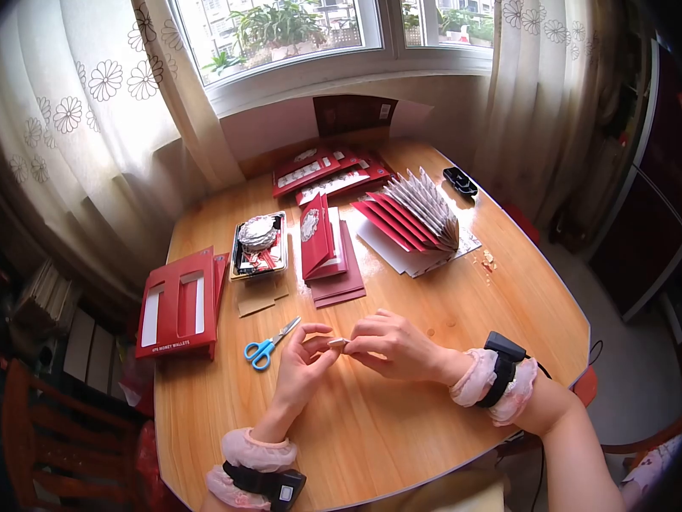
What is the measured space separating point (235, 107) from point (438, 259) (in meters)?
0.679

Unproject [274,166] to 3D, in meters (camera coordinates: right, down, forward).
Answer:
(-0.200, -0.275, 0.752)

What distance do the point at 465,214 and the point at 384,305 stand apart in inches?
12.46

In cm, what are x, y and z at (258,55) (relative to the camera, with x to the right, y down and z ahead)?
(-37.9, -95.3, 93.1)

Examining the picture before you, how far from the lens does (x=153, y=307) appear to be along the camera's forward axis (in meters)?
0.443

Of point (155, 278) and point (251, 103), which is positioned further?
point (251, 103)

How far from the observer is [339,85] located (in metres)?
0.649

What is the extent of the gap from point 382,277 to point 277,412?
11.65 inches

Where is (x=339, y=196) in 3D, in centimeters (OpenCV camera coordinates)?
(-0.3, -14.0, 61.3)

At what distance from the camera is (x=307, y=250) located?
1.766ft

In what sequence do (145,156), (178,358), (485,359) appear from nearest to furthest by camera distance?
(485,359) → (178,358) → (145,156)

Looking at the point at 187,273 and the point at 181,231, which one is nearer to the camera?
the point at 187,273

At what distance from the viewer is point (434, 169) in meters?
0.675

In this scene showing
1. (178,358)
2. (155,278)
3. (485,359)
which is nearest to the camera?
(485,359)

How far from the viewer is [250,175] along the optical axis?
0.765 metres

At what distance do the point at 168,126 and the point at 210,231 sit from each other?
0.342 m

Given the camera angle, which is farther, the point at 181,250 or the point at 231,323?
the point at 181,250

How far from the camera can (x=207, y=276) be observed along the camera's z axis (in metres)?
0.473

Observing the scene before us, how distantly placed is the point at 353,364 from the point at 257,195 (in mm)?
537

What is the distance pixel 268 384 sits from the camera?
1.222ft

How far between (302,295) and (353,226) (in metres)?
0.191

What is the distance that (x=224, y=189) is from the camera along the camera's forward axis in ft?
2.500

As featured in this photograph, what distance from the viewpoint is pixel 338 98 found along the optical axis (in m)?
0.632
